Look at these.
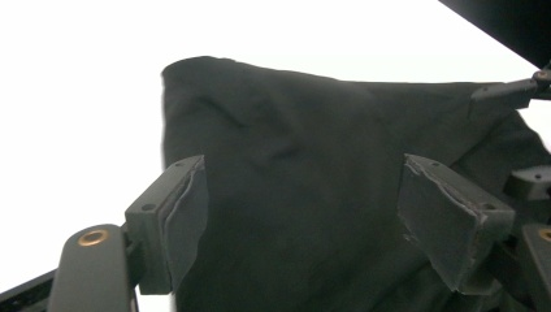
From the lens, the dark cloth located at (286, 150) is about 19 centimeters away.
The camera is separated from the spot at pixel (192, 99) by 19 centimeters.
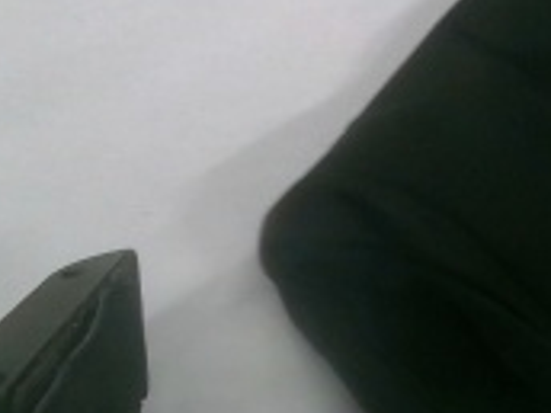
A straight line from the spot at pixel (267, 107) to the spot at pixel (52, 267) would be 5 centimeters long.
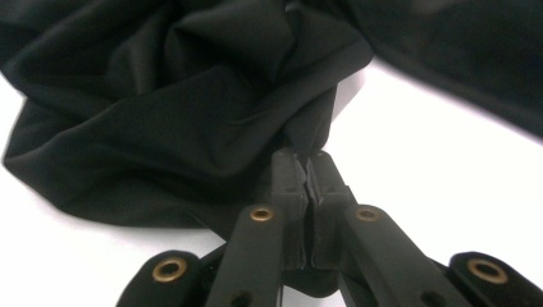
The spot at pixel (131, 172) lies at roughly 12 centimeters from the camera.
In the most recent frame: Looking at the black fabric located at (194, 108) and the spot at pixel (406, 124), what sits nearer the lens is the black fabric located at (194, 108).
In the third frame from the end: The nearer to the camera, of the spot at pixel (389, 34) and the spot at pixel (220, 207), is the spot at pixel (220, 207).
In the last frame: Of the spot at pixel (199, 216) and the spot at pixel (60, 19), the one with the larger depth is the spot at pixel (60, 19).
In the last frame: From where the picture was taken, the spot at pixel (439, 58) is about 20 centimeters away.
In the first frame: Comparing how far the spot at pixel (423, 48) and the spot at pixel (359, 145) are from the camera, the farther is the spot at pixel (423, 48).
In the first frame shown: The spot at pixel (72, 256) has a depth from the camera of 6 centimeters.
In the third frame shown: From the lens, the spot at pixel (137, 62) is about 15 centimeters away.
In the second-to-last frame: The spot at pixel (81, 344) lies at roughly 8 centimeters from the camera.
